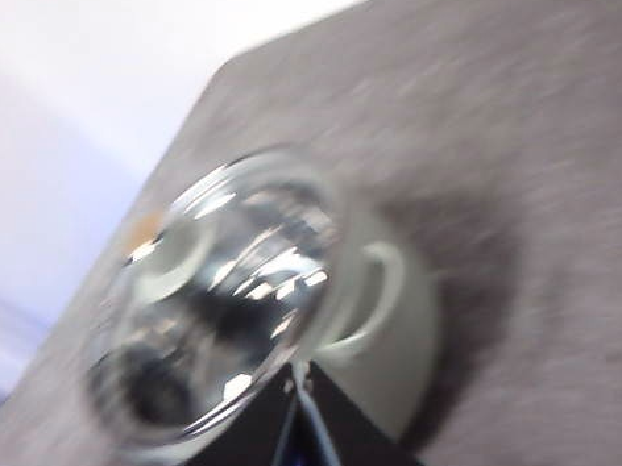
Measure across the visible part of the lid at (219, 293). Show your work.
Real size ≈ 22.1 cm
Edge pixels: (108, 425), (318, 177)
Size in the image = √((318 - 108)² + (425 - 177)²) = 325 px
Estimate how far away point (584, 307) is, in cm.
37.7
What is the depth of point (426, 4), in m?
0.731
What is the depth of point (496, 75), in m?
0.564
